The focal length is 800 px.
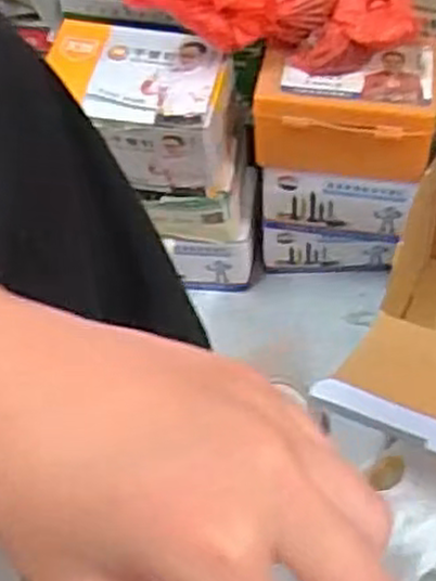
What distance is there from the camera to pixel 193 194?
22.87 inches

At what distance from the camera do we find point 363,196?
23.07 inches

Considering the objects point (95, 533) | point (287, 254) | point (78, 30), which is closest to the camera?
point (95, 533)

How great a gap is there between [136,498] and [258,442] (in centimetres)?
3.0

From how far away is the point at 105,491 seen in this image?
16.6 cm

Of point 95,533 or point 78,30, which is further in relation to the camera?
point 78,30

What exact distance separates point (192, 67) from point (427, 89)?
0.16 meters

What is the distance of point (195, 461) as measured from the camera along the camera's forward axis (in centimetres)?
16.9

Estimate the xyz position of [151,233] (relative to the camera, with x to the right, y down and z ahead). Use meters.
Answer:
(-0.029, -0.026, 0.368)

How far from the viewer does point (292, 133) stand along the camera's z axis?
54.9 centimetres

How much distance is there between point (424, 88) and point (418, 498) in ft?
0.90

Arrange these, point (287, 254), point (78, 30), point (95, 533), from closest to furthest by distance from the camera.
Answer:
1. point (95, 533)
2. point (78, 30)
3. point (287, 254)

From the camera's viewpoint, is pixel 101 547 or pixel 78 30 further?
pixel 78 30

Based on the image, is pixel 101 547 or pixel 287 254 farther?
pixel 287 254

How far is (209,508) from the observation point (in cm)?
16.2

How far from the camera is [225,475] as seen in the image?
6.66 inches

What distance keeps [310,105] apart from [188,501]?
409mm

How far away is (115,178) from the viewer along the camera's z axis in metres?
0.35

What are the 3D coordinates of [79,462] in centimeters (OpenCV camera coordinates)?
(-2.8, 3.6, 16.9)

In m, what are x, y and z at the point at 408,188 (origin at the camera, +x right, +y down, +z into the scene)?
(0.138, -0.074, 0.571)

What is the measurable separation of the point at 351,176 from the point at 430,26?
0.12 meters

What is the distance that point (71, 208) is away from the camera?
35.3cm
